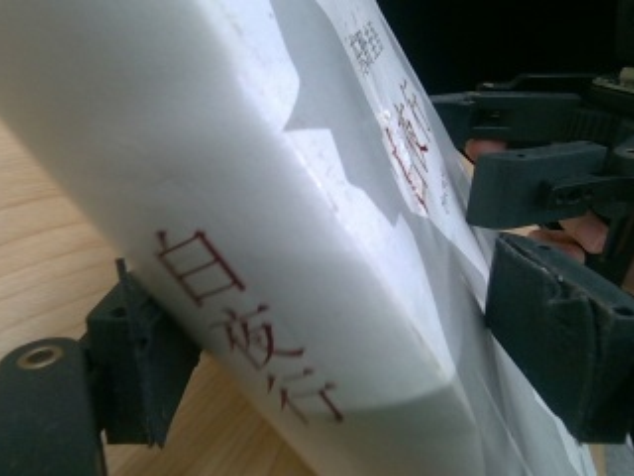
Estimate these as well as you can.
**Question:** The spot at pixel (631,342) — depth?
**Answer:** 2.7 in

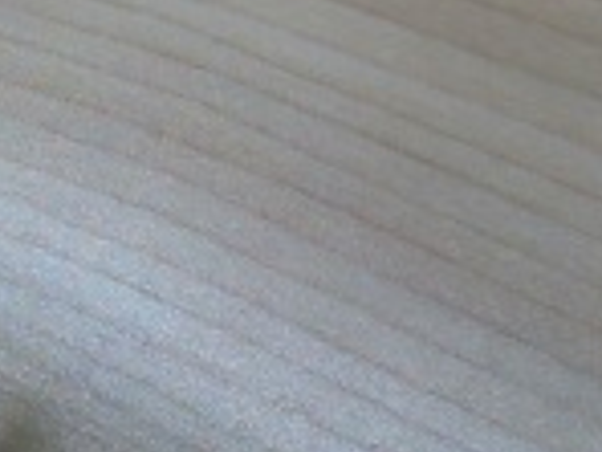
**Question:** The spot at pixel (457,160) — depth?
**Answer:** 4.6 in

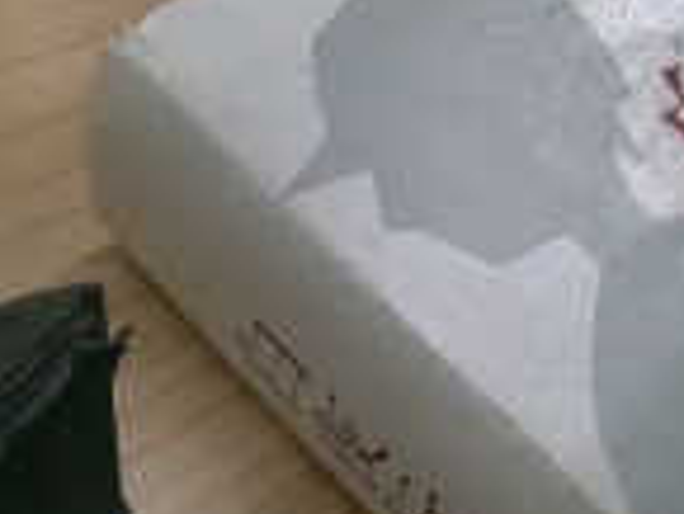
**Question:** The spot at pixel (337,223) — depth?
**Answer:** 4.5 in

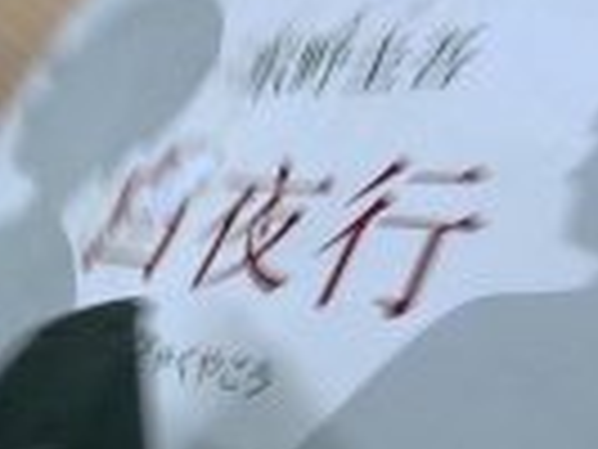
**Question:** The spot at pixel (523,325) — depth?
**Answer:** 3.6 in

